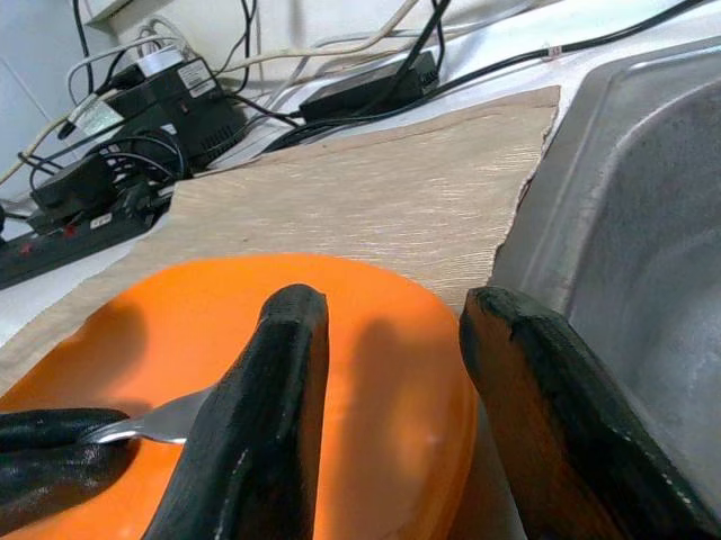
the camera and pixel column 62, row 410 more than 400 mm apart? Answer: nope
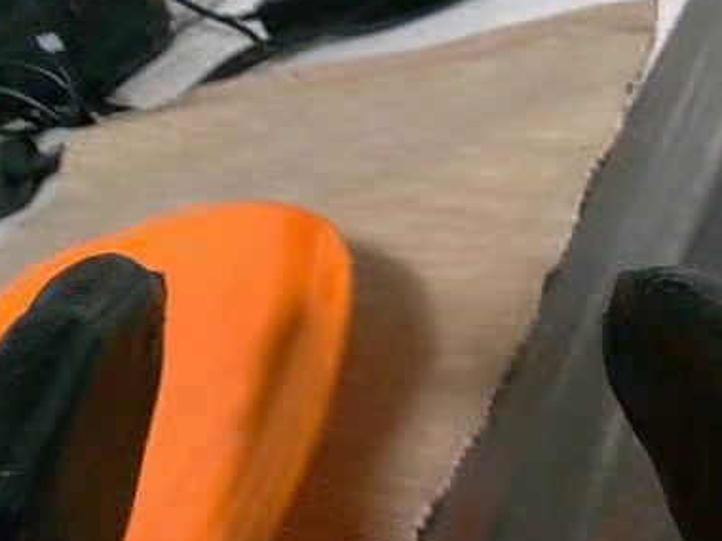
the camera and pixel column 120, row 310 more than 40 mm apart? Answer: yep
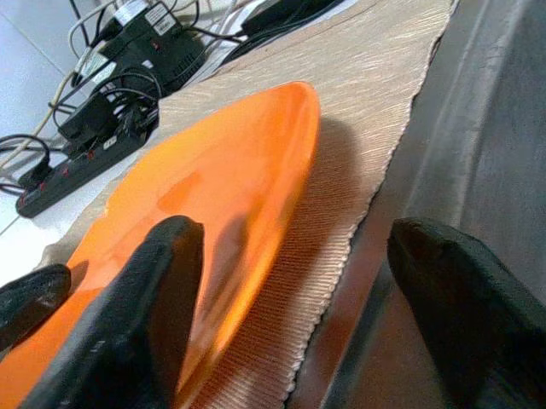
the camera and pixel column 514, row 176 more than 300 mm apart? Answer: nope
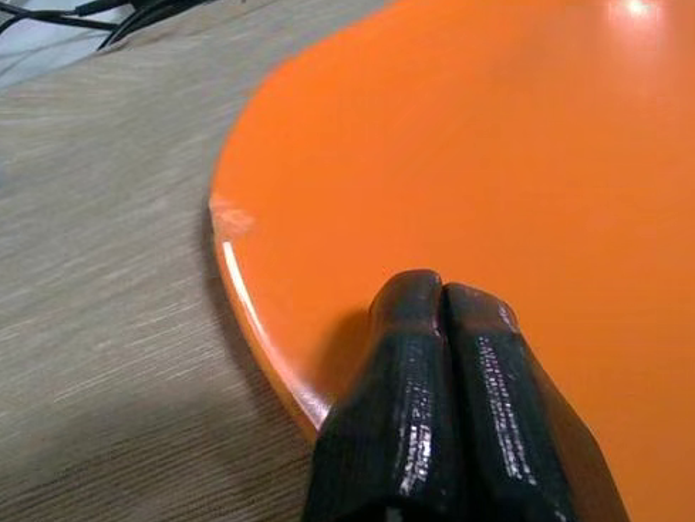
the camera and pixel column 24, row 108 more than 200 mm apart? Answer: yep
